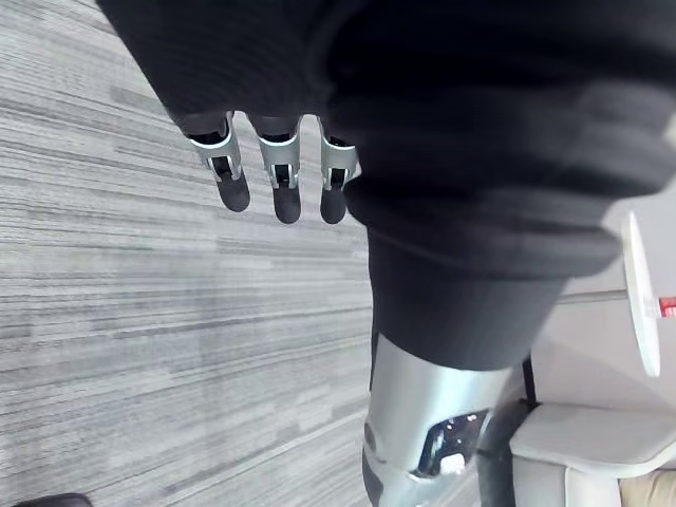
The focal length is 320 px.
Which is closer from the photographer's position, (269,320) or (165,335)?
(165,335)

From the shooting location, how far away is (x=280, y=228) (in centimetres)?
74.6

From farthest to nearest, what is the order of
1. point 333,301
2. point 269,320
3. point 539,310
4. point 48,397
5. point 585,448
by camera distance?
point 585,448
point 333,301
point 269,320
point 48,397
point 539,310

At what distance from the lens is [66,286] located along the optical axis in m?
0.467

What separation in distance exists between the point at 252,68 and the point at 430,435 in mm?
95

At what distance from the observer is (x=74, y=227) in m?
0.481

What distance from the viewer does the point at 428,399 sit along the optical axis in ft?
0.259

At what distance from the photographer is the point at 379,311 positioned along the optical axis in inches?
3.22

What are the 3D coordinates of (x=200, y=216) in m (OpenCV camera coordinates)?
(-0.282, -0.092, 0.614)

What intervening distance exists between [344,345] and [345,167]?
77.0cm

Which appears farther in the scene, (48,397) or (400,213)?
(48,397)

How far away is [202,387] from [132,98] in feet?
1.711

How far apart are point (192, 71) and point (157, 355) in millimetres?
585

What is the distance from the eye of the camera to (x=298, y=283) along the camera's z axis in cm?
76.7

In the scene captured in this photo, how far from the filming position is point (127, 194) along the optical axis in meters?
0.532

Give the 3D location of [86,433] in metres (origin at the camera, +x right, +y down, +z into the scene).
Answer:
(-0.379, 0.247, 0.462)

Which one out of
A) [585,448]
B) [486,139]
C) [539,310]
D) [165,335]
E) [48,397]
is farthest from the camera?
[585,448]

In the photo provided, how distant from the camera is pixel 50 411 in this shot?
438 mm

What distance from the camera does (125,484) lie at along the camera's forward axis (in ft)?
1.599

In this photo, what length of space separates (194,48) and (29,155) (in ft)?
1.922

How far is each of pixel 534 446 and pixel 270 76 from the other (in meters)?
1.513

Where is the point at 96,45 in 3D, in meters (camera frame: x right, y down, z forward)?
(-0.411, -0.358, 0.520)

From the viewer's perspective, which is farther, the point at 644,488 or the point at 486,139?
the point at 644,488
